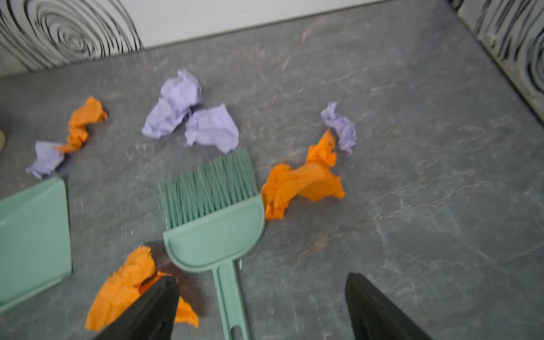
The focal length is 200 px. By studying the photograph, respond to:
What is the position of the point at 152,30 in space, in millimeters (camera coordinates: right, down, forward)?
(-253, -276, 410)

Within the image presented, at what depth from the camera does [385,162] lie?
0.792 ft

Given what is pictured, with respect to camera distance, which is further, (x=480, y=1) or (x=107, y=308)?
(x=480, y=1)

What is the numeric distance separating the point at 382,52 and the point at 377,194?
0.217 meters

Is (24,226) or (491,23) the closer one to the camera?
(24,226)

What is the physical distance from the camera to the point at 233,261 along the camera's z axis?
210 millimetres

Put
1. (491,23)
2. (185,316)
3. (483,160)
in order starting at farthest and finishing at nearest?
(491,23)
(483,160)
(185,316)

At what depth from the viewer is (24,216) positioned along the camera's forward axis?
26.6 cm

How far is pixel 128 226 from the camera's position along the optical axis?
243 mm

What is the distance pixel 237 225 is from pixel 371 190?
0.501 ft

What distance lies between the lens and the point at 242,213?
8.96 inches

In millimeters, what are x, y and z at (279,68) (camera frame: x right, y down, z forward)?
(10, -155, 328)

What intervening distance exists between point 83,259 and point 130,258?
0.221 ft

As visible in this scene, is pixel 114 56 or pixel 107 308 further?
pixel 114 56

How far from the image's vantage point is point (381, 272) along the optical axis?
0.644 ft

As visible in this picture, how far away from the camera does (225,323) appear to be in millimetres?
191

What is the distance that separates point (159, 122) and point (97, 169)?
117 millimetres

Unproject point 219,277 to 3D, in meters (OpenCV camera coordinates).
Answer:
(-0.055, 0.105, 0.208)

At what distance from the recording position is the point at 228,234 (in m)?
0.220

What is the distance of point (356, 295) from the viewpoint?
3.42 inches

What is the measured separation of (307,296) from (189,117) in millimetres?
265

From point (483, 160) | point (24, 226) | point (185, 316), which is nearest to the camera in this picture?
point (185, 316)
